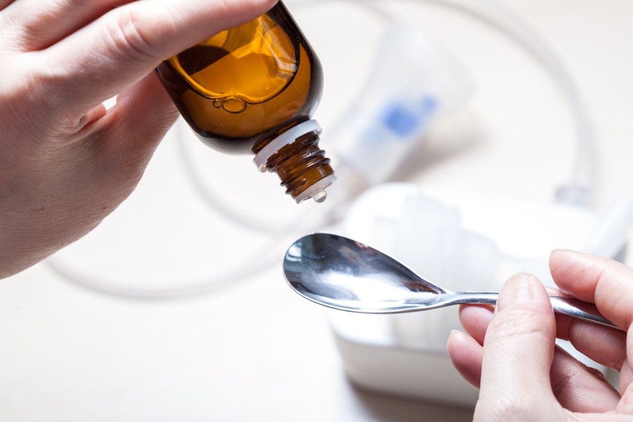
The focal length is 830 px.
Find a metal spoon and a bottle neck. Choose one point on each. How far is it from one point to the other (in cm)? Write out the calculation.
Metal spoon: at (382, 281), depth ≈ 27.8 cm
Bottle neck: at (298, 162), depth ≈ 23.7 cm
Offset in the image plane ≈ 4.6 cm
Depth offset = 27.8 - 23.7 = 4.1 cm
Straight-line distance = √(offset in the image plane² + depth offset²) = √(4.6² + 4.1²) = 6.2 cm
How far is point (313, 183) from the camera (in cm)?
23.8
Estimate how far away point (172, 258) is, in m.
0.37
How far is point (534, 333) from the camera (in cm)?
23.3
